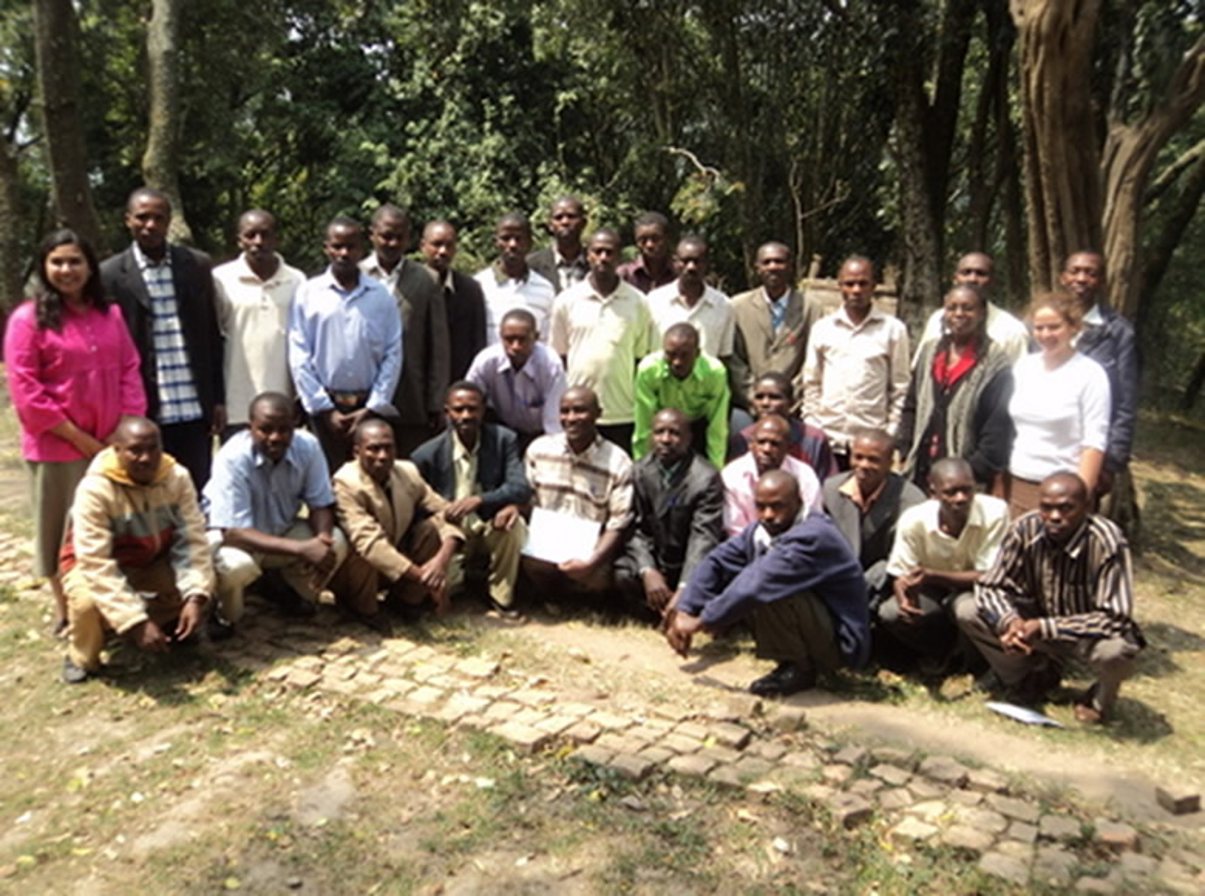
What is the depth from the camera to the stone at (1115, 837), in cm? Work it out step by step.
Opposite edges: (1092, 831), (1139, 841)
Physical span across the view ≈ 16.3 cm
Span in the image = √((1139 − 1092)² + (841 − 831)²) = 48 px
Focal length ≈ 1070 px
Depth = focal length × physical span / span in the image = 1070 × 16.3 / 48 = 363.4 cm
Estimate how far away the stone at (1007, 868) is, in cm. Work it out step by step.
Opposite edges: (979, 859), (1029, 876)
Physical span across the view ≈ 17.7 cm
Span in the image = √((1029 − 979)² + (876 − 859)²) = 53 px
Depth = focal length × physical span / span in the image = 1070 × 17.7 / 53 = 357.3 cm
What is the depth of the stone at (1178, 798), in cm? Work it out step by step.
Opposite edges: (1155, 798), (1201, 805)
Physical span across the view ≈ 17.4 cm
Span in the image = √((1201 − 1155)² + (805 − 798)²) = 47 px
Depth = focal length × physical span / span in the image = 1070 × 17.4 / 47 = 396.1 cm
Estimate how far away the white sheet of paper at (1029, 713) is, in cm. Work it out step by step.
Opposite edges: (985, 704), (1062, 726)
Physical span across the view ≈ 36.9 cm
Span in the image = √((1062 − 985)² + (726 − 704)²) = 80 px
Depth = focal length × physical span / span in the image = 1070 × 36.9 / 80 = 493.5 cm
